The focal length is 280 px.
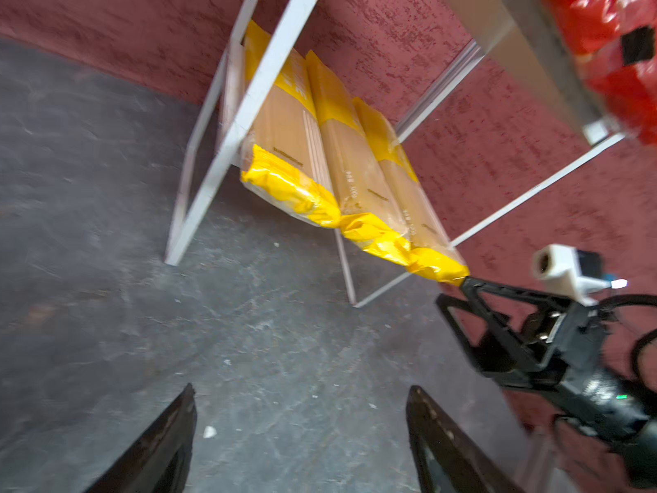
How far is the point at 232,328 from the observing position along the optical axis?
303mm

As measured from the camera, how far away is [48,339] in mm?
197

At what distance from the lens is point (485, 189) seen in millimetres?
701

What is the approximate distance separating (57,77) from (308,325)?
44.7 cm

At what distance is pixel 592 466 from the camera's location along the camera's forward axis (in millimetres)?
580

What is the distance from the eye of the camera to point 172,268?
0.962 feet

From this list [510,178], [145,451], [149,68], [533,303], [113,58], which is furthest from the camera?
[510,178]

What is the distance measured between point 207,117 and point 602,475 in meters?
0.91

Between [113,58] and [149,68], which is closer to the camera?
[113,58]

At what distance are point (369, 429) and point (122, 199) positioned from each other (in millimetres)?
394

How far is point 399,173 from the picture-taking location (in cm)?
34.7

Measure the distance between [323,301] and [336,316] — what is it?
0.03m

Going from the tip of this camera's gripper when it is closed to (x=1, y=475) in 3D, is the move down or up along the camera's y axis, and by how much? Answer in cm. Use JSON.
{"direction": "down", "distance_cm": 8.5}

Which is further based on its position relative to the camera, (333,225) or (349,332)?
(349,332)

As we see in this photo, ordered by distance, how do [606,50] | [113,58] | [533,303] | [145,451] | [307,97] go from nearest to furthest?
[145,451] < [606,50] < [533,303] < [307,97] < [113,58]

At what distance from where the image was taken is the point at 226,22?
422mm

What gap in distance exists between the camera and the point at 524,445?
1.859ft

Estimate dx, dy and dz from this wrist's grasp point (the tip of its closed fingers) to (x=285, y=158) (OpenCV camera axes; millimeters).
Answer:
(-22, -109, 101)

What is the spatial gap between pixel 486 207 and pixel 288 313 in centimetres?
56.9

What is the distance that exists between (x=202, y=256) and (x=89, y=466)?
0.20 metres

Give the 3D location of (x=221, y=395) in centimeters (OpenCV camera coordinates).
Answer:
(-10.5, 13.6, 26.1)

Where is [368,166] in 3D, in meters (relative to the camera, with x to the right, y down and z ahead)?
(0.038, -0.074, 0.279)

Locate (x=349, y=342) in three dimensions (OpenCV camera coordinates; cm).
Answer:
(2.8, 13.1, 41.0)

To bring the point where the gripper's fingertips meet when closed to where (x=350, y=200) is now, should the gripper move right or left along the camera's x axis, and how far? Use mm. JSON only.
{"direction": "right", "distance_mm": 26}

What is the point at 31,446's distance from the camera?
166 mm

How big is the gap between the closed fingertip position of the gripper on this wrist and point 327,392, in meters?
0.27
